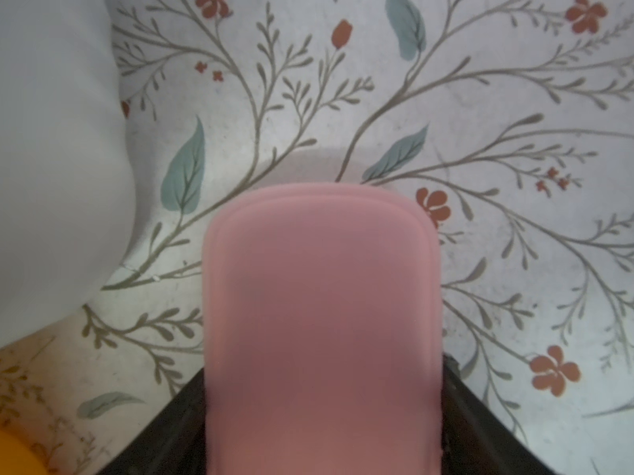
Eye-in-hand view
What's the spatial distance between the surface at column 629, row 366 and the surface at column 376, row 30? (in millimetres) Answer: Just about 157 millimetres.
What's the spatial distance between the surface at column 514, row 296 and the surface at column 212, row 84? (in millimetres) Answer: Just about 137 millimetres.
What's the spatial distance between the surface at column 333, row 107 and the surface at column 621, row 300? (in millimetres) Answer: Just about 133 millimetres.
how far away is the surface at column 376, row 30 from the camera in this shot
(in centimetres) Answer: It's 9.7 centimetres away.
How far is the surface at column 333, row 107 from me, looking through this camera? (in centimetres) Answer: Maybe 9.8 centimetres.
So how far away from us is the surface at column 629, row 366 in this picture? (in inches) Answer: Its depth is about 4.0 inches.
